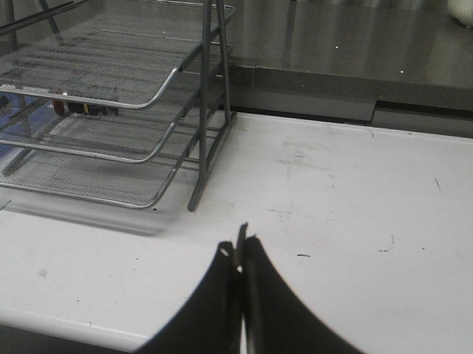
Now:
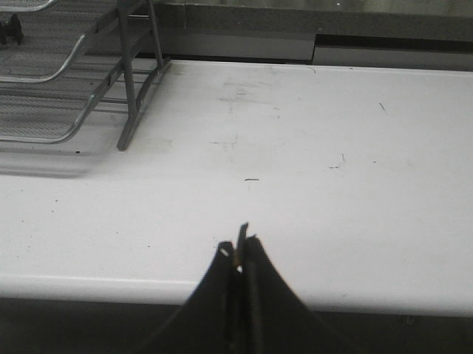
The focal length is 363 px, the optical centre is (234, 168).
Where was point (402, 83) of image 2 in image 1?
[461, 156]
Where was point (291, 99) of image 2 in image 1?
[347, 166]
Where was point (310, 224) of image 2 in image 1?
[354, 312]
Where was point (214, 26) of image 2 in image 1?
[280, 87]
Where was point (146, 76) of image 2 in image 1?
[216, 133]
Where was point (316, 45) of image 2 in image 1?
[376, 108]
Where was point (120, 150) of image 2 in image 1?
[189, 210]
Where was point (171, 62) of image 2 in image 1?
[237, 115]
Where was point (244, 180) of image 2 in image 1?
[297, 255]
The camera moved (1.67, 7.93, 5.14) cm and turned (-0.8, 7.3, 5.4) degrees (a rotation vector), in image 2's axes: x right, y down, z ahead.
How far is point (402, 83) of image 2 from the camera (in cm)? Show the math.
Same point in image 1: (461, 156)
Lens distortion: small
Corrected for the turn = (461, 156) rotated by (0.8, -7.3, -5.4) degrees = (399, 134)
Disparity in y = 134 − 83 = 51 px
Pixels from centre = 134 − 168 = -34 px
Depth = (focal length × move down − pixels from centre × move ahead) ÷ disparity = (363 × 7.93 − (-34) × 5.14) ÷ 51 = (2878.59 − (-174.76)) ÷ 51 = 3053.35 ÷ 51 = 59.9 cm
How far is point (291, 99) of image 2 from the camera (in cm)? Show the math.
Same point in image 1: (347, 166)
Lens distortion: small
Corrected for the turn = (347, 166) rotated by (0.8, -7.3, -5.4) degrees = (297, 153)
Disparity in y = 153 − 99 = 54 px
Pixels from centre = 153 − 168 = -15 px
Depth = (focal length × move down − pixels from centre × move ahead) ÷ disparity = (363 × 7.93 − (-15) × 5.14) ÷ 54 = (2878.59 − (-77.1)) ÷ 54 = 2955.69 ÷ 54 = 54.7 cm
